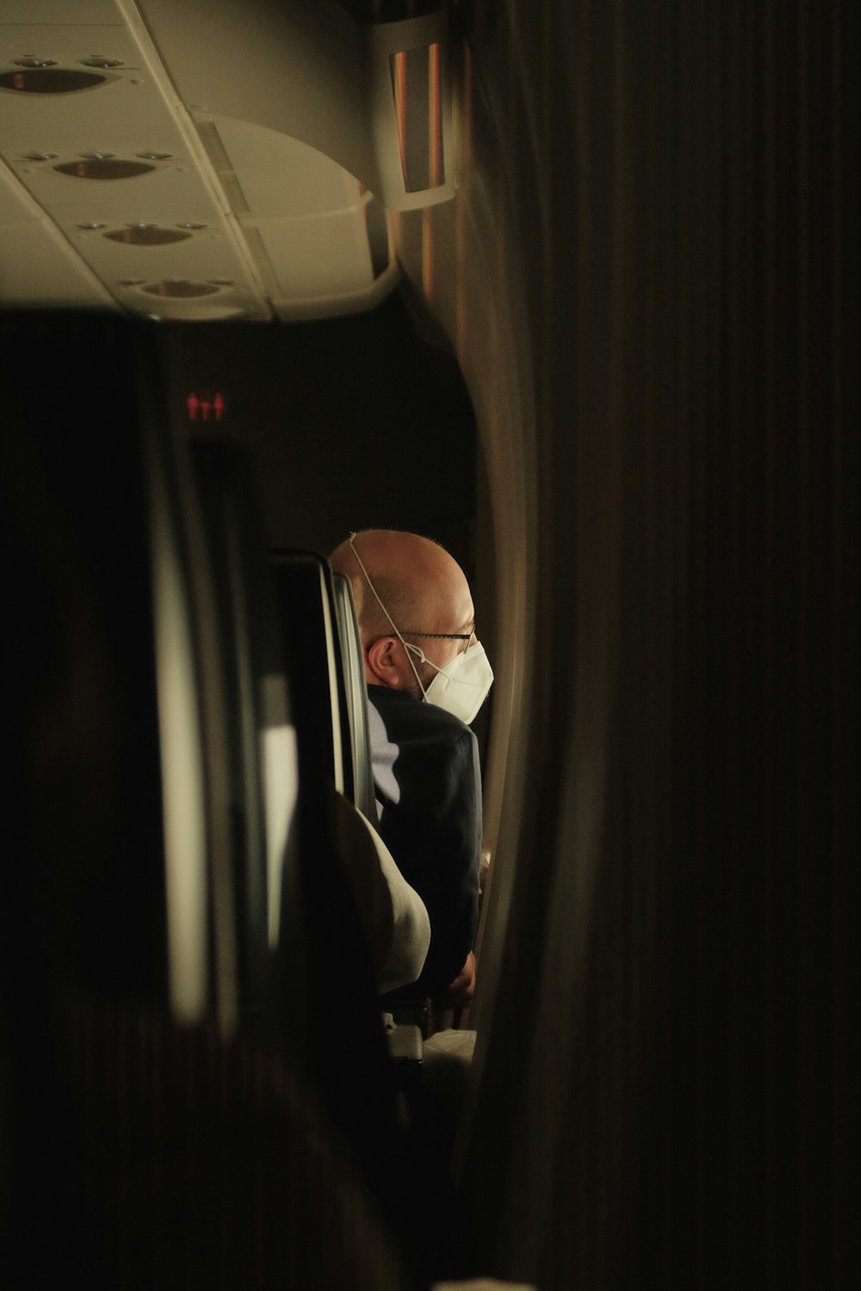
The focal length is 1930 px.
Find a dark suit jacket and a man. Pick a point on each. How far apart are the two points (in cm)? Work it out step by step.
Dark suit jacket: pixel (430, 823), depth ~ 248.0 cm
Man: pixel (423, 738), depth ~ 254.0 cm
Offset across the image ~ 10.5 cm
Depth offset = 254.0 - 248.0 = 6.0 cm
Distance = sqrt(offset across the image**2 + depth offset**2) = sqrt(10.5**2 + 6.0**2) = 12.1 cm
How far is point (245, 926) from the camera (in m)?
1.286
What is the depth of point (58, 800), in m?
1.271
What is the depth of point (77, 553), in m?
1.273
